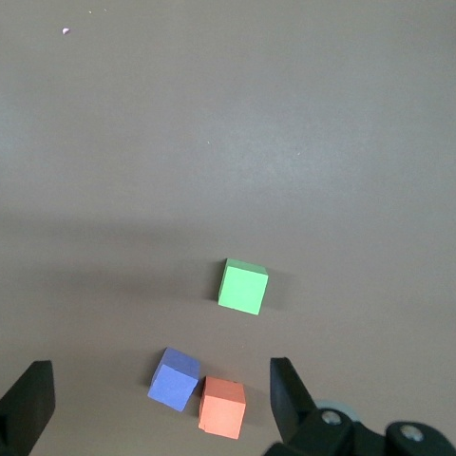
Q: How close are the fingertips to the loose orange cube at pixel column 222, row 408, distance-wise?
A: That's about 17.5 inches.
Q: For alignment with the green cube at pixel column 242, row 286, what lateral step should the arm take?
A: Roughly 3.7 inches right.
Q: How distant is the purple-blue cube at pixel column 174, row 379 from the gripper fingertips?
A: Around 16.3 inches to the purple-blue cube at pixel column 174, row 379.
Q: Is the green cube at pixel column 242, row 286 beyond where the jaws end up after a 8 inches advance along their pointing direction? Yes or no?
A: Yes
